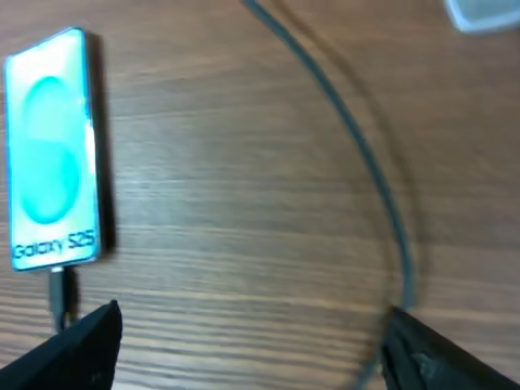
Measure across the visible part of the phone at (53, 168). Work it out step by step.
Actual span ≈ 14.3 cm
Edge pixels: (48, 38), (58, 264)
Apparent span = √((58 - 48)² + (264 - 38)²) = 226 px
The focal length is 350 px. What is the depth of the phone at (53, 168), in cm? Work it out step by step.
Distance = focal length · actual span / apparent span = 350 · 14.3 / 226 = 22.1 cm
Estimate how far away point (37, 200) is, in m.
0.212
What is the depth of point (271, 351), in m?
0.164
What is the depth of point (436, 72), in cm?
15.6
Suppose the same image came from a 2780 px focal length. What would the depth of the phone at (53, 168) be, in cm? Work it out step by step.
Distance = focal length · actual span / apparent span = 2780 · 14.3 / 226 = 175.9 cm
